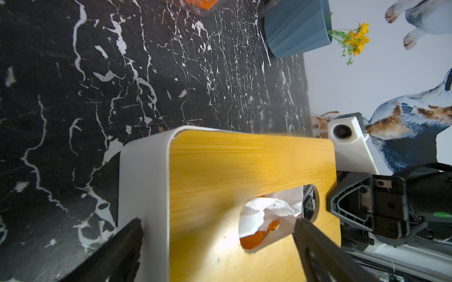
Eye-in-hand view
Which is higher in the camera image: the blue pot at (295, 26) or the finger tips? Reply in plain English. The blue pot at (295, 26) is higher in the camera image.
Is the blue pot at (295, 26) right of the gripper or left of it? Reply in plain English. I'm going with right.
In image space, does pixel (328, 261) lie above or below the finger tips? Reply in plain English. In the picture, pixel (328, 261) is below the finger tips.
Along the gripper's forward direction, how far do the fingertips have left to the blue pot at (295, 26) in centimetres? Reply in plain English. Something like 32.8 cm.
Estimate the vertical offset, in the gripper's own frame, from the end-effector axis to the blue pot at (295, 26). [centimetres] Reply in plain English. Target offset 13.4 cm up.
